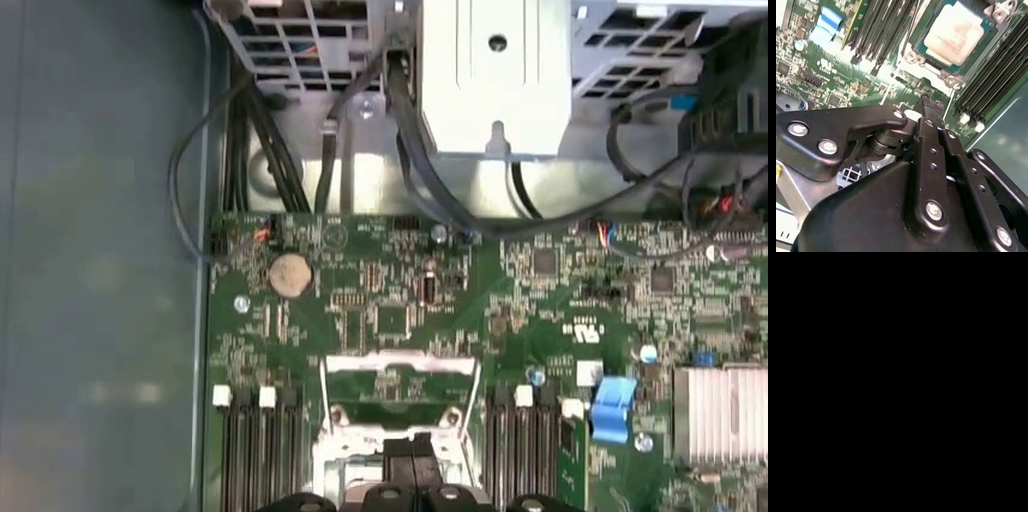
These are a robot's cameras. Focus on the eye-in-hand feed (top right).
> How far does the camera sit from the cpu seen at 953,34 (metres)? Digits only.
0.18
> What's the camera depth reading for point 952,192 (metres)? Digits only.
0.09
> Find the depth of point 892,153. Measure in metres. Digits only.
0.12
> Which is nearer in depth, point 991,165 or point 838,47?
point 991,165
